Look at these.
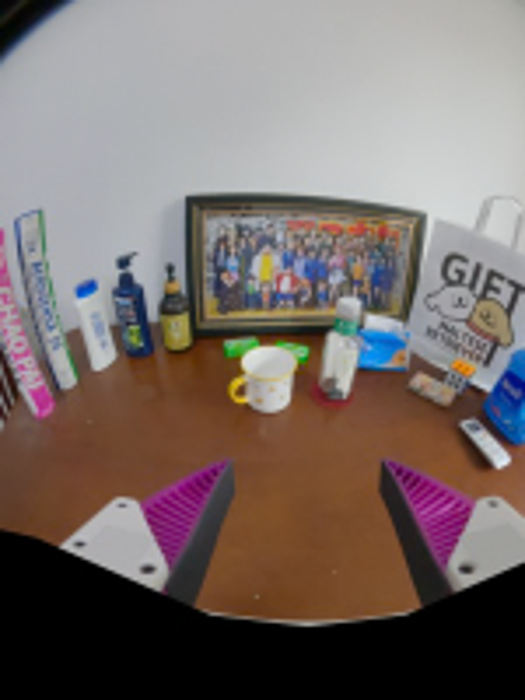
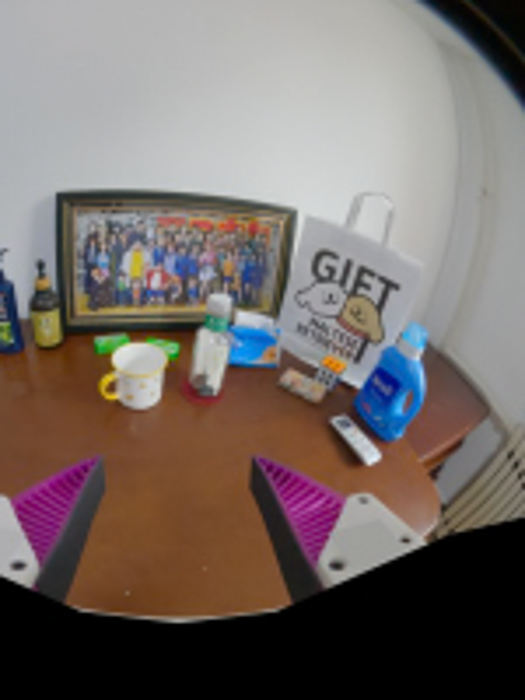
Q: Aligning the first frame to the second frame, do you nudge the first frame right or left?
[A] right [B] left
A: B
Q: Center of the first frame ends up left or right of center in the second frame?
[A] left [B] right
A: A
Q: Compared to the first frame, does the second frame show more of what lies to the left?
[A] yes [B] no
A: B
